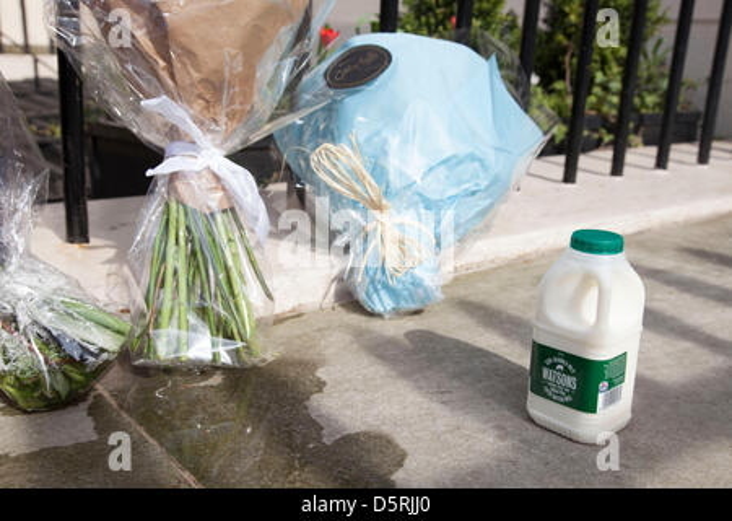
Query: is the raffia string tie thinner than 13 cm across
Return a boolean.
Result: true
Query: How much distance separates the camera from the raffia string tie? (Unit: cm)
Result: 102.5 cm
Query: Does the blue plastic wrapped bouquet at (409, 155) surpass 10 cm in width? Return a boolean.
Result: true
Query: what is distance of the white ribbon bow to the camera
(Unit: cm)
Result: 92.5 cm
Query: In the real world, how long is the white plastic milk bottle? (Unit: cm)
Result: 15.9 cm
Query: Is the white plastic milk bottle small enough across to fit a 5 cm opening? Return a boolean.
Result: false
